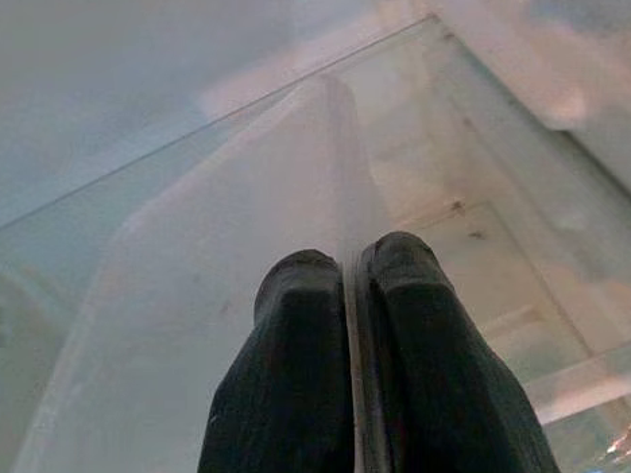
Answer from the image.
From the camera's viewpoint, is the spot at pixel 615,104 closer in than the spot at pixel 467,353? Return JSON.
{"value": false}
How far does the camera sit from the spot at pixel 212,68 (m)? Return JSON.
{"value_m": 0.297}
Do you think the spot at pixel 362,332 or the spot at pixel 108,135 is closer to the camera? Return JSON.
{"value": "spot at pixel 362,332"}
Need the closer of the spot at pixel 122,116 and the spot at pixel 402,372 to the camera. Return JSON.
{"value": "spot at pixel 402,372"}
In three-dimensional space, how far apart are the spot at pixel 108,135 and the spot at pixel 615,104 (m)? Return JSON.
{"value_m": 0.264}
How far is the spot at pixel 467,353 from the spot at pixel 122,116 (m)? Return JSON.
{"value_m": 0.285}
